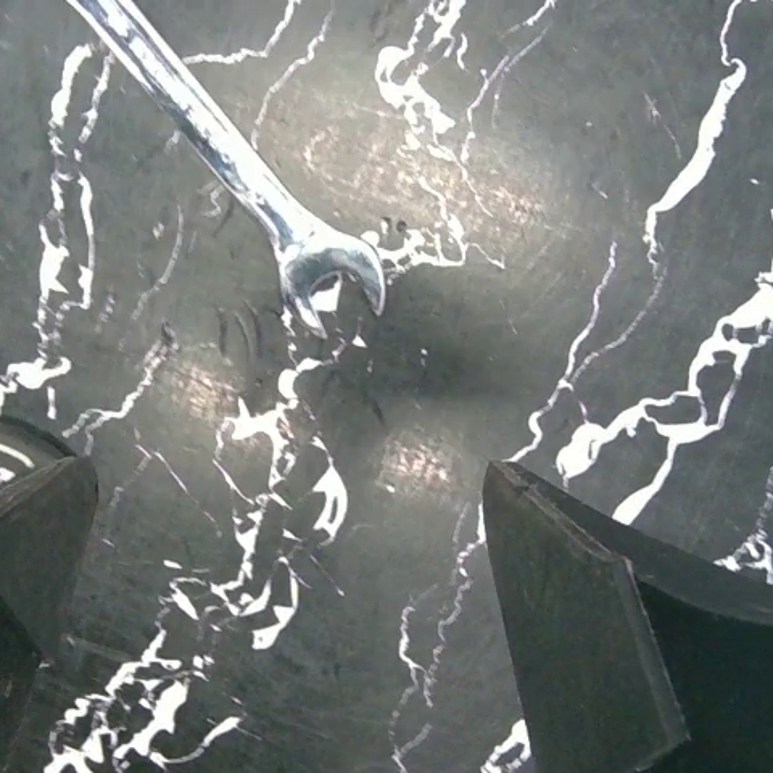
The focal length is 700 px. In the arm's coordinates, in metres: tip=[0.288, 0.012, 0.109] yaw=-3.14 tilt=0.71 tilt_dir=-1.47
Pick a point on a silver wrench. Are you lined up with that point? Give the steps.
Silver wrench: pixel (321, 253)
Going straight down, the gripper lands at: (316, 397)
Error right in the image ≈ 0.001 m
Error up in the image ≈ 0.049 m
Image right, in the arm's axes = (cos(yaw), sin(yaw)) = (cos(-3.14), sin(-3.14)) = (-1.000, -0.002)
Image up, in the arm's axes = (-sin(yaw), cos(yaw)) = (0.002, -1.000)
Move = error right × image right + error up × image up = 0.001 × (-1.000, -0.002) + 0.049 × (0.002, -1.000) = (-0.001, -0.049) m
Target = tip + move = (0.288, 0.012) + (-0.001, -0.049) = (0.287, -0.037) m
Length of the move = √((-0.001)² + (-0.049)²) = 0.049 m
Lined up (within 0.02 m)? 0.049 ≥ 0.02, so no
